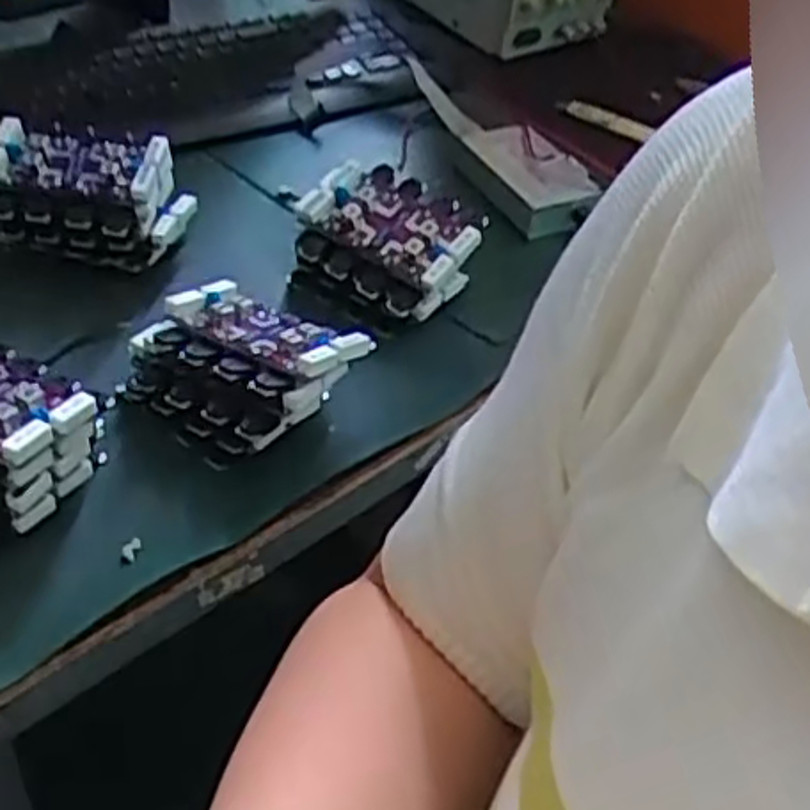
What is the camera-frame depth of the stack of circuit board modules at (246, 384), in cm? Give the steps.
Edges: (165, 298), (318, 411)
True size across the line of sight ≈ 10.9 cm
Size in pixels = √((318 − 165)² + (411 − 298)²) = 190 px
Focal length ≈ 1030 px
Depth = focal length × true size ÷ size in pixels = 1030 × 10.9 ÷ 190 = 59.1 cm
